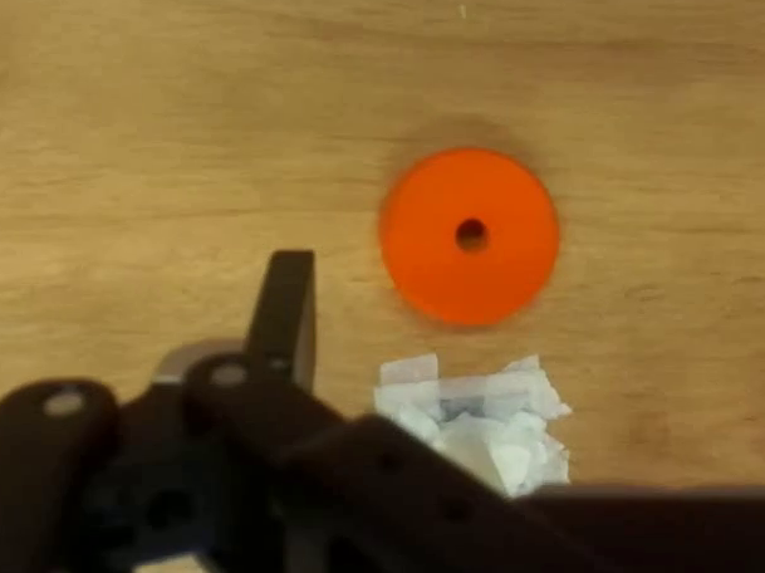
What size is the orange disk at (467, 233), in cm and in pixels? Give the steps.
Actual size ≈ 3.7 cm
Endpoints: (429, 156), (509, 315)
Size in the image = √((509 − 429)² + (315 − 156)²) = 178 px
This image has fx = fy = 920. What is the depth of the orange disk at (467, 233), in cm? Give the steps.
Distance from the camera = focal length × actual size / size in the image = 920 × 3.7 / 178 = 19.1 cm
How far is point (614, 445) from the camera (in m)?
0.205
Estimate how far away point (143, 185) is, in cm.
19.0
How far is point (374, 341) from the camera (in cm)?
19.8
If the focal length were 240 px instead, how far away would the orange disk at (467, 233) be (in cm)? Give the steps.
Distance from the camera = focal length × actual size / size in the image = 240 × 3.7 / 178 = 5.0 cm
